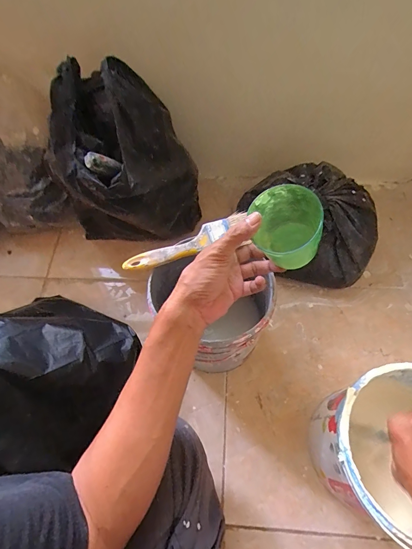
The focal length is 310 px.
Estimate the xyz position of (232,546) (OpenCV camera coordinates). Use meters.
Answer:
(0.037, 0.390, 0.446)

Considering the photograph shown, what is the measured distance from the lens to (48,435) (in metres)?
0.415

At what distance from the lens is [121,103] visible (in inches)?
18.52

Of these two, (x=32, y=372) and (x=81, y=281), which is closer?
(x=32, y=372)

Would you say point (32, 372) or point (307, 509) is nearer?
point (32, 372)

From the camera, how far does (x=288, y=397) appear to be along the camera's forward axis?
54.0cm

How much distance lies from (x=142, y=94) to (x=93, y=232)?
319 mm

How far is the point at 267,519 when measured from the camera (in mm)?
459

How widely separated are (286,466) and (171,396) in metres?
0.285

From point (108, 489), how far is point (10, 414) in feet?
0.577

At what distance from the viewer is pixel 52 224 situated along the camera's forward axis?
67.6cm

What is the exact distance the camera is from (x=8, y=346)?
414 millimetres

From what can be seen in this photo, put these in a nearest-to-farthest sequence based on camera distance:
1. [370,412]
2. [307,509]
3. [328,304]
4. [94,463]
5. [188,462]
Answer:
[94,463]
[188,462]
[370,412]
[307,509]
[328,304]

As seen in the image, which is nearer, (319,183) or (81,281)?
(319,183)

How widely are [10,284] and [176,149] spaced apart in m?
0.453

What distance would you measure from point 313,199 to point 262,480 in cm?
43.0

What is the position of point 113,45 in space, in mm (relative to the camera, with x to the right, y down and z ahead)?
(-178, -442, 600)

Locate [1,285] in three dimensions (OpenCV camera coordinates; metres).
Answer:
(-0.436, 0.024, 0.663)

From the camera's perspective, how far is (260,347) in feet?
1.901

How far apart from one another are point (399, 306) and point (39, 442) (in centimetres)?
64.5

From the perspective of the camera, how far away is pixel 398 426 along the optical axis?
0.296 meters

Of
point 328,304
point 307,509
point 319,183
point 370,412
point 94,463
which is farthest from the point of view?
point 328,304

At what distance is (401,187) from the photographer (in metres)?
0.731
